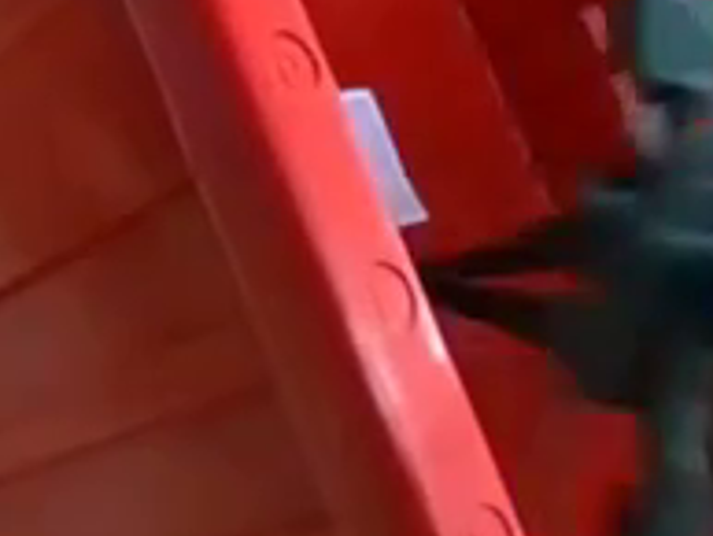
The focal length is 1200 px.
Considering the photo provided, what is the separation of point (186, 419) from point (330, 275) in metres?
0.05

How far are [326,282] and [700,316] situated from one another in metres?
0.17

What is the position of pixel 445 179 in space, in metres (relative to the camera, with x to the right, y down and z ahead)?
(0.035, -0.036, 0.490)

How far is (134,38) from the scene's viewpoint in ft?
0.57

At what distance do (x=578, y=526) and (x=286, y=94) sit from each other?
13.38 inches

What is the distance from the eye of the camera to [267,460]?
176mm

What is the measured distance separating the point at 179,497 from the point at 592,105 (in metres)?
0.36

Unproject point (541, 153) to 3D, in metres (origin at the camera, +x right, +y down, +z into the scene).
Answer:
(0.079, -0.050, 0.531)

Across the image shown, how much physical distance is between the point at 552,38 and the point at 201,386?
14.62 inches

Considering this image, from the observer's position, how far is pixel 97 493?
20.3cm

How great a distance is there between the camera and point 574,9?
1.672 ft

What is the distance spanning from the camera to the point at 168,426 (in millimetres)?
188

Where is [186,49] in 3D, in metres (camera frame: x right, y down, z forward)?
(-0.023, -0.029, 0.156)

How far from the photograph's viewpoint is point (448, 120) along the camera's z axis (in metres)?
0.50

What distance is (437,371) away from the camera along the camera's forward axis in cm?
15.7

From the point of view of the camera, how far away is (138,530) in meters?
0.20

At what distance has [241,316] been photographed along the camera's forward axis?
17.2cm
